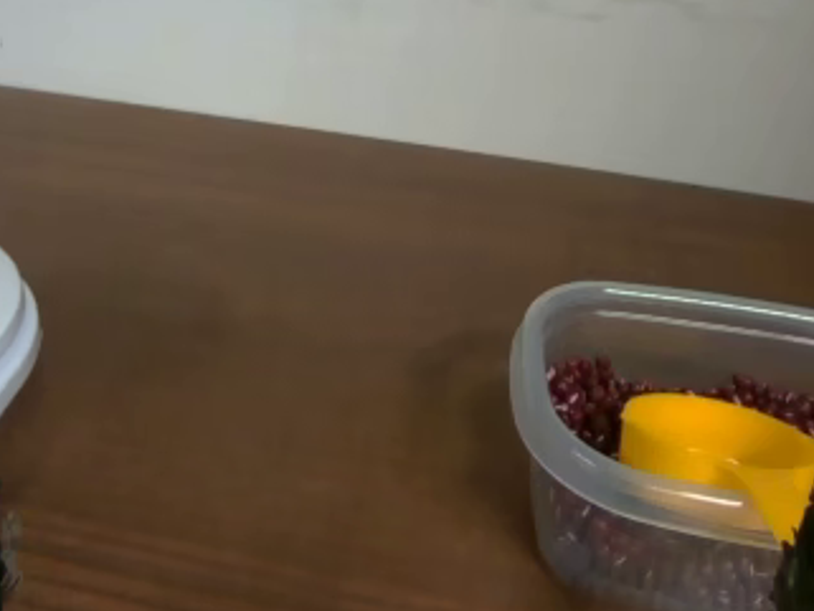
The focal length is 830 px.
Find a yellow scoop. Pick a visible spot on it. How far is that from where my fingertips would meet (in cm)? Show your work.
Where the fingertips would meet: at (399, 537), depth ≈ 9.5 cm
Yellow scoop: at (744, 439), depth ≈ 29.4 cm
Ahead = object depth - fingertip depth = 29.4 - 9.5 = 19.9 cm
Right of the fingertips ≈ 12.3 cm
Down from the fingertips ≈ 3.9 cm
Total distance = √(ahead² + right² + down²) = √(19.9² + 12.3² + 3.9²) = 23.7 cm
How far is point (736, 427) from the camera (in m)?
0.30
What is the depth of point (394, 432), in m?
0.35
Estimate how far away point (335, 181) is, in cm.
55.5
